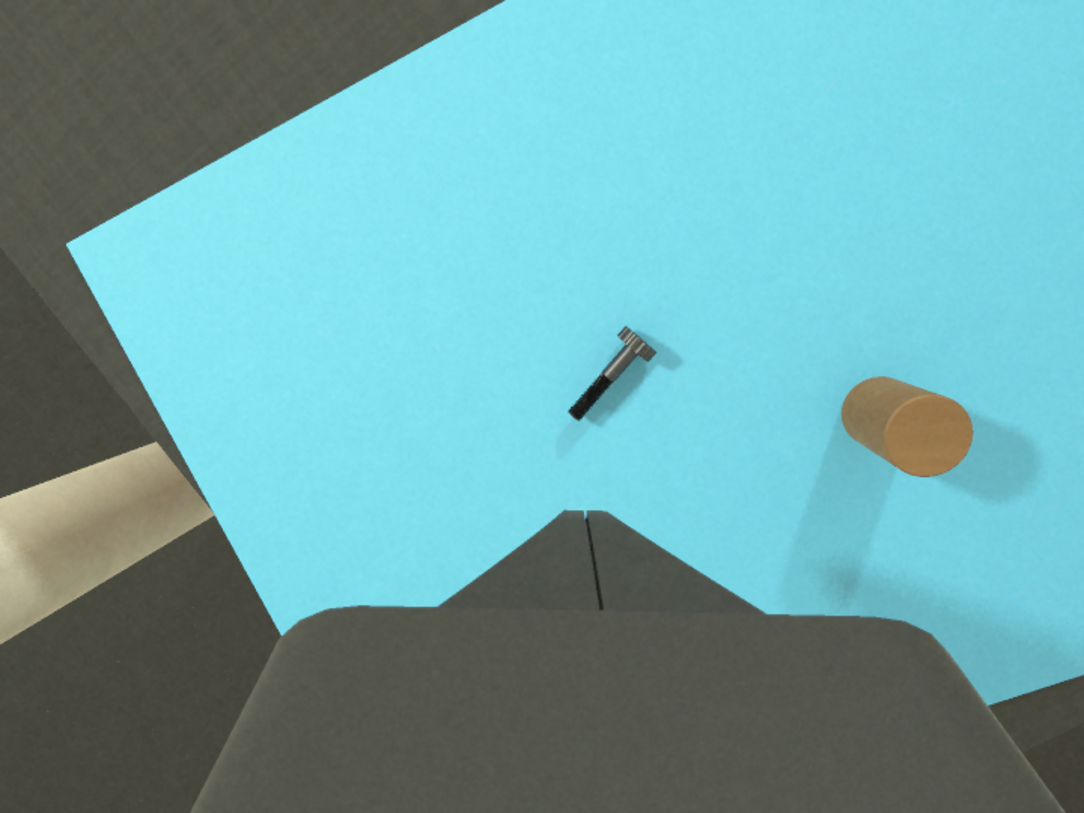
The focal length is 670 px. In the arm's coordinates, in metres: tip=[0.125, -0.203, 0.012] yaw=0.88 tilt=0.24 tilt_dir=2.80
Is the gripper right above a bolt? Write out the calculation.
Bolt: pixel (613, 371)
Spot straight below the gripper: (591, 435)
Error right in the image ≈ 0.007 m
Error up in the image ≈ 0.025 m
Image right, in the arm's axes = (cos(yaw), sin(yaw)) = (cos(0.88), sin(0.88)) = (0.637, 0.771)
Image up, in the arm's axes = (-sin(yaw), cos(yaw)) = (-0.771, 0.637)
Move = error right × image right + error up × image up = 0.007 × (0.637, 0.771) + 0.025 × (-0.771, 0.637) = (-0.015, 0.021) m
Goal = tip + move = (0.125, -0.203) + (-0.015, 0.021) = (0.110, -0.182) m
Distance to move = √((-0.015)² + 0.021²) = 0.026 m
Lined up (within 0.02 m)? 0.026 ≥ 0.02, so no
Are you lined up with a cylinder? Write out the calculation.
Cylinder: pixel (908, 425)
Spot straight below the gripper: (591, 435)
Error right in the image ≈ 0.094 m
Error up in the image ≈ 0.015 m
Image right, in the arm's axes = (cos(yaw), sin(yaw)) = (cos(0.88), sin(0.88)) = (0.637, 0.771)
Image up, in the arm's axes = (-sin(yaw), cos(yaw)) = (-0.771, 0.637)
Move = error right × image right + error up × image up = 0.094 × (0.637, 0.771) + 0.015 × (-0.771, 0.637) = (0.048, 0.082) m
Goal = tip + move = (0.125, -0.203) + (0.048, 0.082) = (0.173, -0.121) m
Distance to move = √(0.048² + 0.082²) = 0.095 m
Lined up (within 0.02 m)? 0.095 ≥ 0.02, so no
